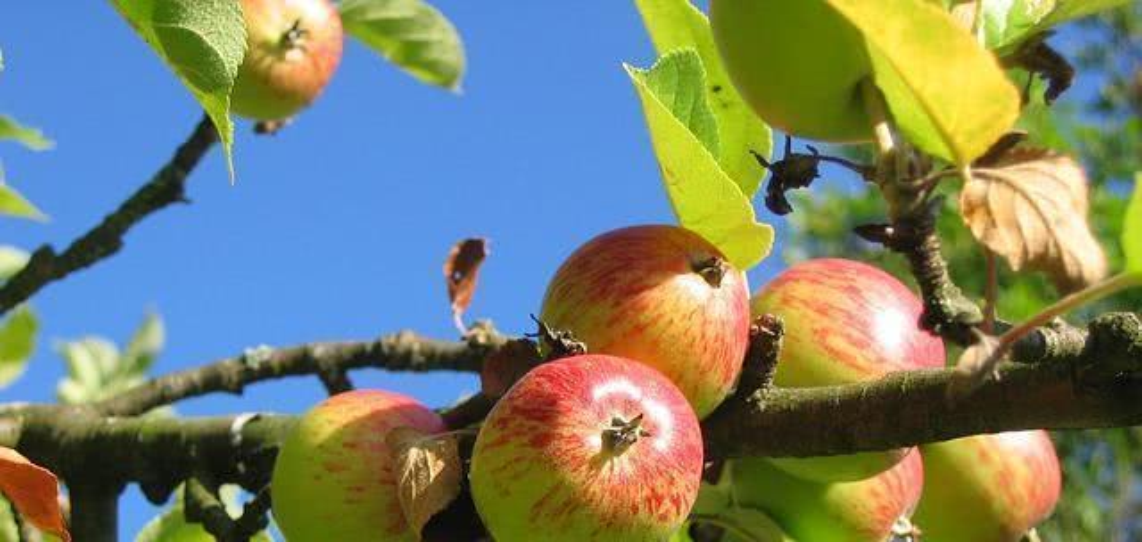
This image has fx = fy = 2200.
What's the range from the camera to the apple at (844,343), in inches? About 27.7 inches from the camera.
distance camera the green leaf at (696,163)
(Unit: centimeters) Looks like 63.6 centimeters.
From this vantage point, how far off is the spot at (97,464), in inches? It's 34.7 inches away.
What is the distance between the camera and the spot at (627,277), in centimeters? Somewhere near 66.5 centimeters.
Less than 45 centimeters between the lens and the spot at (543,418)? nope
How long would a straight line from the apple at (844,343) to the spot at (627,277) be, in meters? About 0.084 meters apart.
